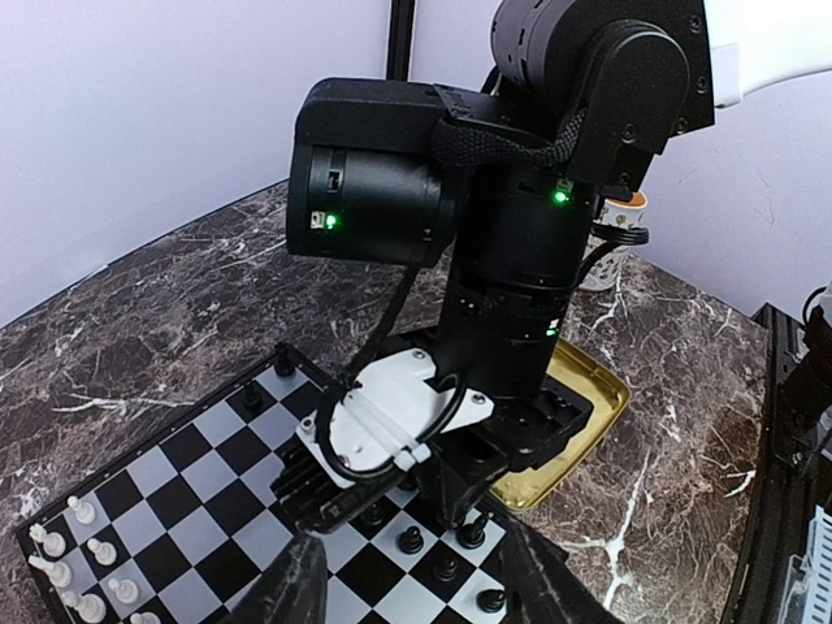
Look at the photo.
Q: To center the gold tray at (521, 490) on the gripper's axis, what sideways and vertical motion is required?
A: Right: 8.3 centimetres, down: 15.6 centimetres.
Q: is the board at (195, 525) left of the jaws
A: Yes.
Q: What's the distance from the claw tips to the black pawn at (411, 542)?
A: Approximately 18.4 centimetres.
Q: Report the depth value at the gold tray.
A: Approximately 30.5 centimetres.
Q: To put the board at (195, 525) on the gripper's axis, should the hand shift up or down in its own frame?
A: Down.
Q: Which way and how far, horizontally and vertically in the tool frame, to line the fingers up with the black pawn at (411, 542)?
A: Right: 0.1 centimetres, down: 14.6 centimetres.
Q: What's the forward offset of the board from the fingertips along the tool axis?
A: Approximately 10.7 centimetres.
